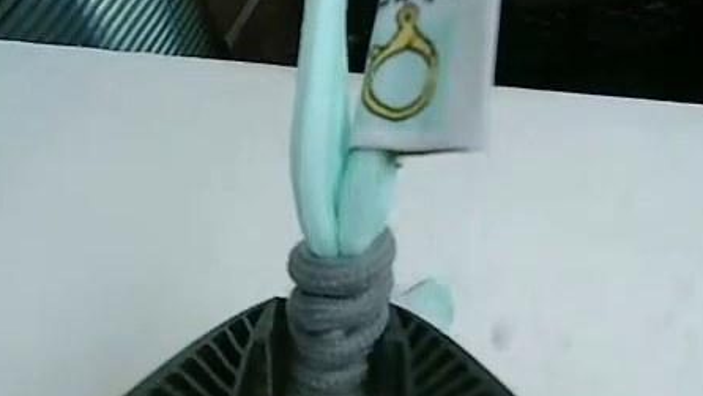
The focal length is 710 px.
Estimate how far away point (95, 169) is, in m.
0.500
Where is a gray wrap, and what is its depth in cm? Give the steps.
Pixel: (333, 335)
Endpoints: (289, 329), (378, 336)
Size in the image = √((378 - 289)² + (336 - 329)²) = 89 px
Actual size ≈ 1.6 cm
Distance from the camera = focal length · actual size / size in the image = 710 · 1.6 / 89 = 12.8 cm
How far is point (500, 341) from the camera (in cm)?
39.4
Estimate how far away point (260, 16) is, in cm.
134.0
